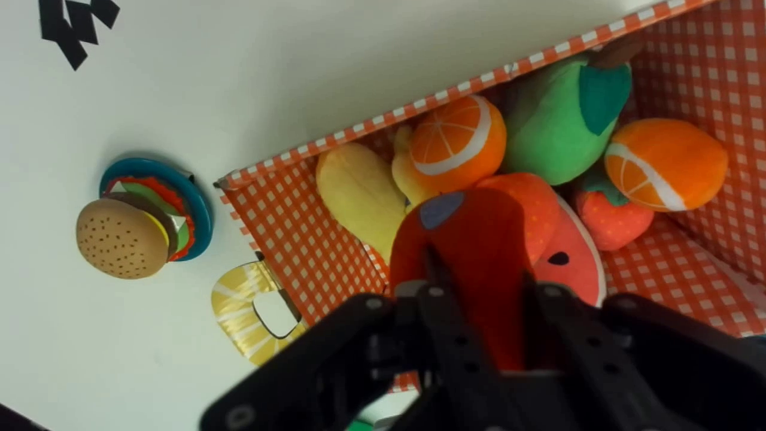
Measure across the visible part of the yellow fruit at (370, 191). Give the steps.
Physical size ≈ 4.9 cm
Edges: (341, 225), (389, 170)
Size in the image = √((389 - 341)² + (225 - 170)²) = 73 px
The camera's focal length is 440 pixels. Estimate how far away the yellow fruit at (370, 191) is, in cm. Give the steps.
Depth = focal length × physical size / size in the image = 440 × 4.9 / 73 = 29.5 cm
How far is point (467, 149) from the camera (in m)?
0.230
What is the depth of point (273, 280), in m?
0.262
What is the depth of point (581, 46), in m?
0.182
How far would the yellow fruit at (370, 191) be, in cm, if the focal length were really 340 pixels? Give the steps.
Depth = focal length × physical size / size in the image = 340 × 4.9 / 73 = 22.8 cm
